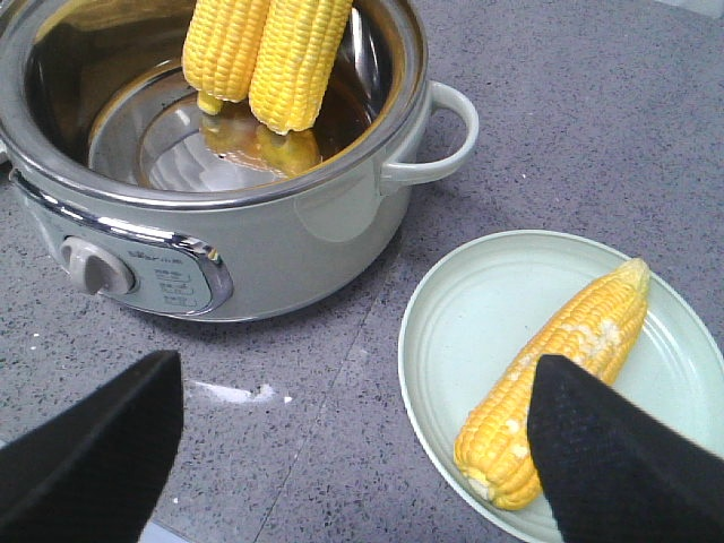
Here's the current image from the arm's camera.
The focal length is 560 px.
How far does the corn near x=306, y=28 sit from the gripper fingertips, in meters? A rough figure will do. 0.27 m
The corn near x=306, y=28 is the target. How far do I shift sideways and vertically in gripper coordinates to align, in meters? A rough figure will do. 0.03 m left and 0.08 m up
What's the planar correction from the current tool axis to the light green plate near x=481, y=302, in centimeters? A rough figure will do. 8 cm right and 10 cm down
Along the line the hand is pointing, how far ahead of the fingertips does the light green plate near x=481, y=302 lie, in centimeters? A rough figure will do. 24 cm
